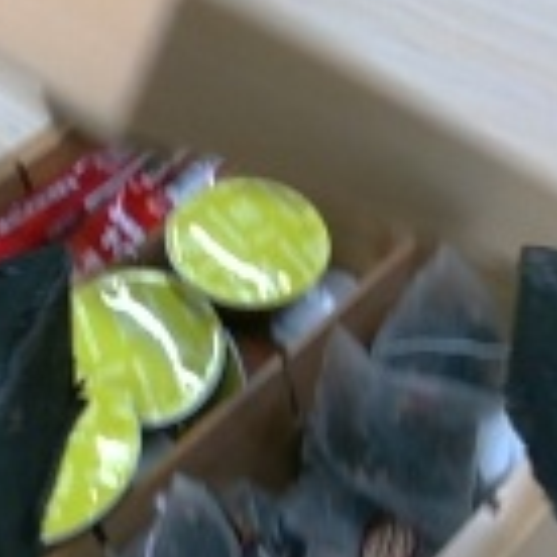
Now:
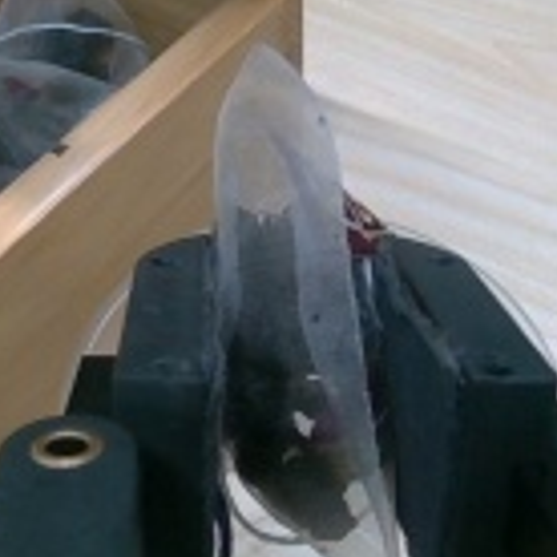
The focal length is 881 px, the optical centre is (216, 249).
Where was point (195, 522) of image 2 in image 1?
on the gripper
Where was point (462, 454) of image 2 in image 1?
on the gripper
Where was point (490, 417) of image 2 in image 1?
on the gripper
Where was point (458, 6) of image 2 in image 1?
out of view
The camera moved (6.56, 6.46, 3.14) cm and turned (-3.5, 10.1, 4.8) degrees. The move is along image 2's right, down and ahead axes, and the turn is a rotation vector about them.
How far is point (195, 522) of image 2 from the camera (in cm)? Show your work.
Same point in image 1: it moves with the camera, so can't triangulate
Depth: about 7.6 cm
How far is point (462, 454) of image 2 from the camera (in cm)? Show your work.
Same point in image 1: it moves with the camera, so can't triangulate
Depth: about 7.6 cm
